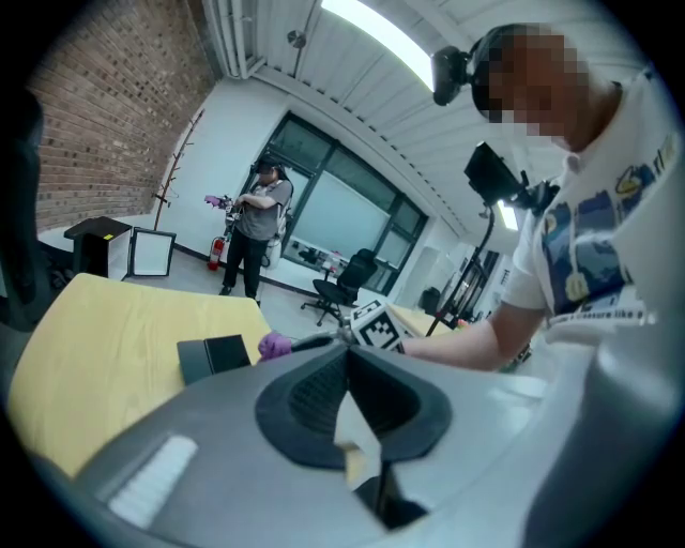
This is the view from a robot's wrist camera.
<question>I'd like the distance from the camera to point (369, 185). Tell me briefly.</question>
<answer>2.67 m from the camera.</answer>
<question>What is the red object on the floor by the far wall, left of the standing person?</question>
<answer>It is a fire extinguisher.</answer>
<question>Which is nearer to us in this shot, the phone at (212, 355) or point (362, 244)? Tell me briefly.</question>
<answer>The closer one is the phone at (212, 355).</answer>
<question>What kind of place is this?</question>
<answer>An indoor office or lab room</answer>
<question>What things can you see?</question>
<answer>Two people, a light wooden table, a dark box, a black office chair, a fire extinguisher, a coat rack and a gripper with a black-and-white marker are in view.</answer>
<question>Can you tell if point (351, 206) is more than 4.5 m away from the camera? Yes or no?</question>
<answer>No.</answer>
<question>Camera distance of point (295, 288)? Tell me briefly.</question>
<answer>Roughly 2.47 m.</answer>
